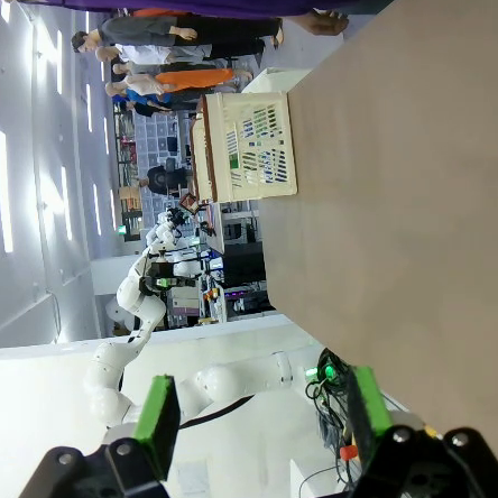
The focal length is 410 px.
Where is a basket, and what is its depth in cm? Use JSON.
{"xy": [248, 126], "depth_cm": 84.8}
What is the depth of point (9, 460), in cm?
187.2
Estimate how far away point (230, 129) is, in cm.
84.4
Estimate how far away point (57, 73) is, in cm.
412.5
